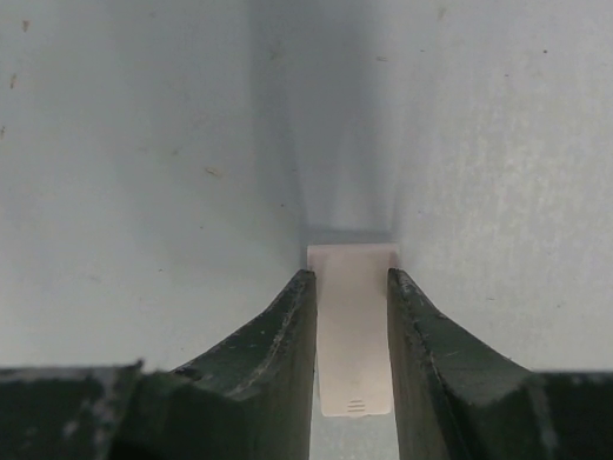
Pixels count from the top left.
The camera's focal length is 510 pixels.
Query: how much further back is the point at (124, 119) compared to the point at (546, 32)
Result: 2.1 cm
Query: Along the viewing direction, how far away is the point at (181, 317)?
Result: 16.4 cm
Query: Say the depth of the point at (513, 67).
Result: 12.5 cm
